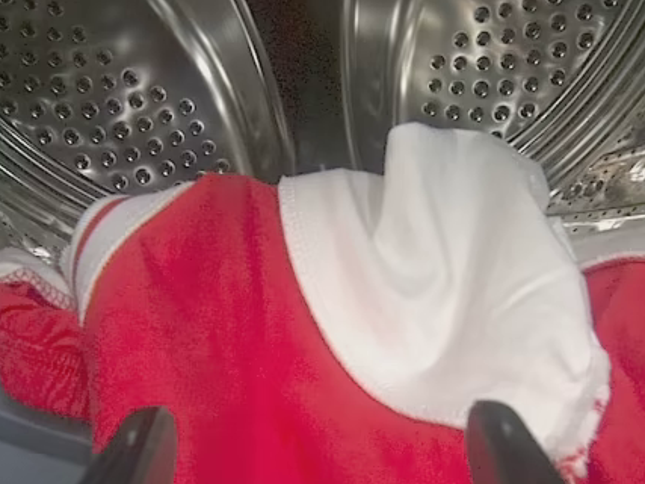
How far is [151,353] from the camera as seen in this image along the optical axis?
0.179 m

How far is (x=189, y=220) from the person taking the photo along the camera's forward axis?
0.200m

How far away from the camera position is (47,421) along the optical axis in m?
0.210

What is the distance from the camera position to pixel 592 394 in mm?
158

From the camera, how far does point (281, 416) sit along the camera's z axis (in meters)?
0.177

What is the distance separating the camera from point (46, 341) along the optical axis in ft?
0.673

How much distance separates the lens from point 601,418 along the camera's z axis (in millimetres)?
158
